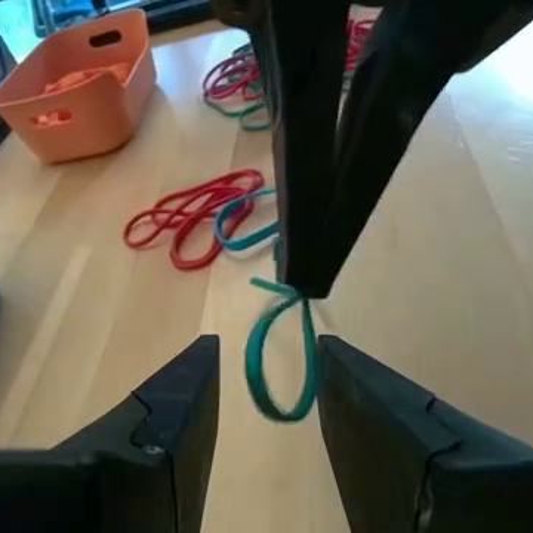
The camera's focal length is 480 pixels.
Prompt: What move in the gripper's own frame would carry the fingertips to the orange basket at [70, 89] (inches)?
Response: left 4.8, then up 2.4, then forward 10.2

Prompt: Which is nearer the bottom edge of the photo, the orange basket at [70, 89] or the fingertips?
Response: the fingertips

